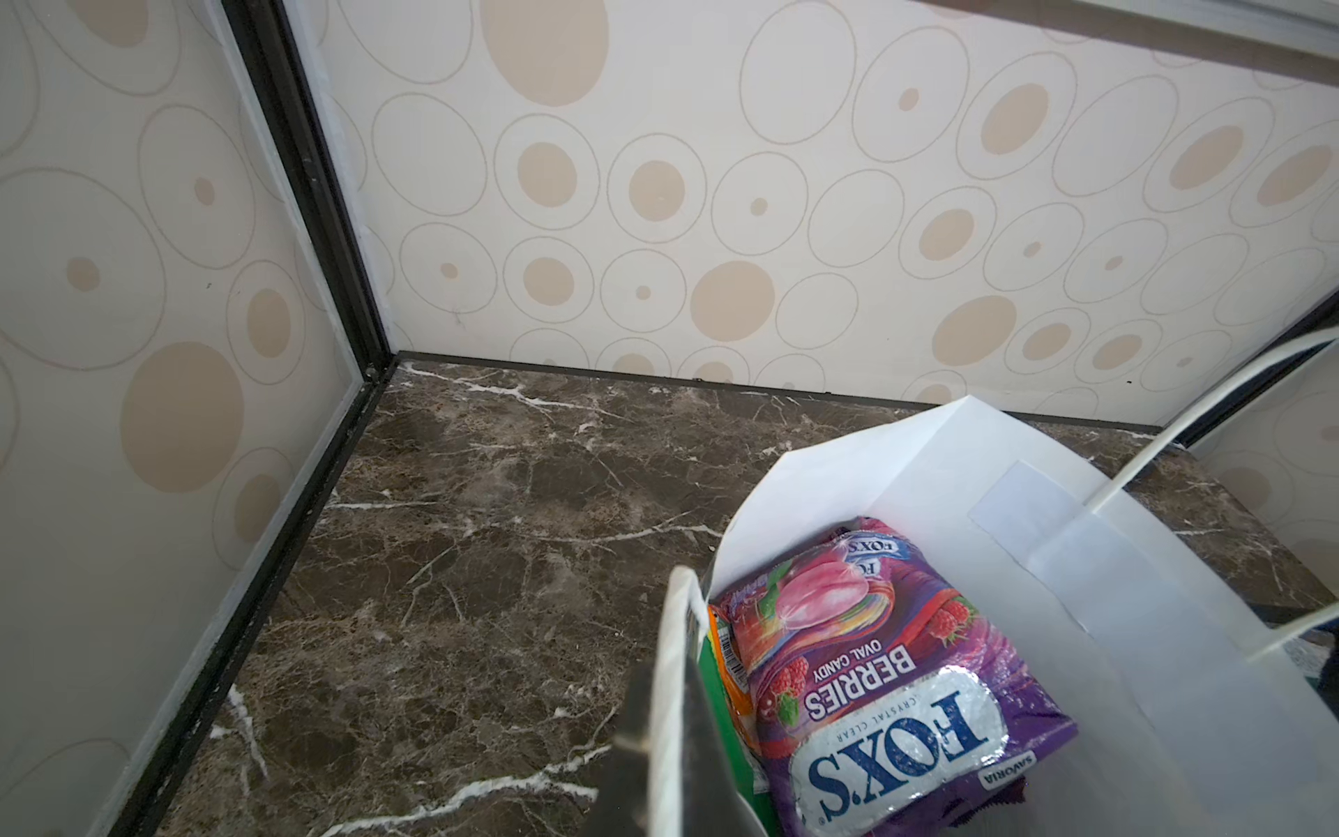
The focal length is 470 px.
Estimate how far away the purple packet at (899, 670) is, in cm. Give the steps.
Actual span ≈ 12.1 cm
Edges: (760, 752), (987, 620)
Apparent span = sqrt((987 - 760)^2 + (752 - 620)^2) = 263 px
Depth = focal length * actual span / apparent span = 470 * 12.1 / 263 = 21.6 cm
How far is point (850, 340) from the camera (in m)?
0.628
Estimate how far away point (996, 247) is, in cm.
54.6
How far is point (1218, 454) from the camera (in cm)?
71.2
